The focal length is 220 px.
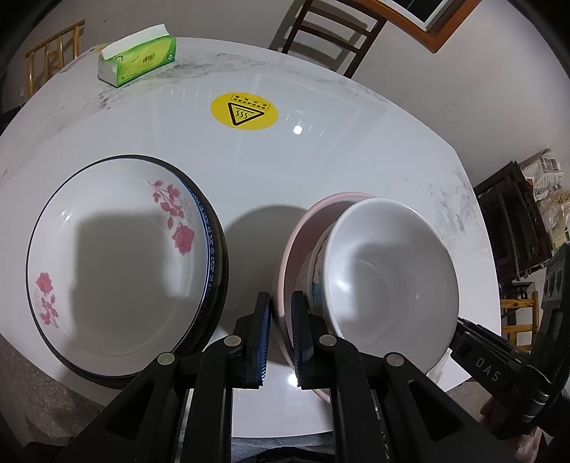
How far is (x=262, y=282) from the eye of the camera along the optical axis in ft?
0.625

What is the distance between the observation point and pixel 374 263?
16.9 centimetres

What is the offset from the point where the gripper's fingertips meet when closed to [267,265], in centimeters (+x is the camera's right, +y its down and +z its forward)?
(-1.5, -1.3, 6.7)

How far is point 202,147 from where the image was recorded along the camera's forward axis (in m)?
0.223

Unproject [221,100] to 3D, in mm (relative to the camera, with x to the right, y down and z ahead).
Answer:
(-92, -208, 264)

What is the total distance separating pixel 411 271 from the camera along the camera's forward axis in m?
0.157

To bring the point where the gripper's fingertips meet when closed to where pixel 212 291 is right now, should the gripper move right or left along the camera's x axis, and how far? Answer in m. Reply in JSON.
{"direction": "left", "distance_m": 0.050}

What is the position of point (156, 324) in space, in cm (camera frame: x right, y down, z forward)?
(-9.8, 6.3, 13.8)

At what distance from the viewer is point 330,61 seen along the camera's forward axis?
31.89 inches

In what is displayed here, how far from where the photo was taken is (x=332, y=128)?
1.030ft

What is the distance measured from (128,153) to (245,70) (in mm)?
279

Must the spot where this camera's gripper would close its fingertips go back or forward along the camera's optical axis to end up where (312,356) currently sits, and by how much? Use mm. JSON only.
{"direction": "back", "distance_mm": 58}

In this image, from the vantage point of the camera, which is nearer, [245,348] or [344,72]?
[245,348]

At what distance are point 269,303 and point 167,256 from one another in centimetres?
9.8

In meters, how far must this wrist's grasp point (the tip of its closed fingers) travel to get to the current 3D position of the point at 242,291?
0.063

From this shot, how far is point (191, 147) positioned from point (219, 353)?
22.6 cm

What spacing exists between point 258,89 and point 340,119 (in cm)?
15.2

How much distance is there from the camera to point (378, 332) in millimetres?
156

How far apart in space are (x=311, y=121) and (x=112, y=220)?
0.978 feet

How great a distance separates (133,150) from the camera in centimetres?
19.3

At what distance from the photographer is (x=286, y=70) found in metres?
0.361

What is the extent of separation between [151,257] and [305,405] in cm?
18.6

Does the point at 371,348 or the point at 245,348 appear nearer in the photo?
the point at 245,348

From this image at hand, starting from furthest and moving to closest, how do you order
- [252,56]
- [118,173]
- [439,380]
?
1. [252,56]
2. [439,380]
3. [118,173]

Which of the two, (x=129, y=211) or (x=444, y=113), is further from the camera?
(x=444, y=113)

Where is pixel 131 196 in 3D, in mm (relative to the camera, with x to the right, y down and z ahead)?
(-133, -39, 155)

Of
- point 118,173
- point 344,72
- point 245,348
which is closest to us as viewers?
point 245,348
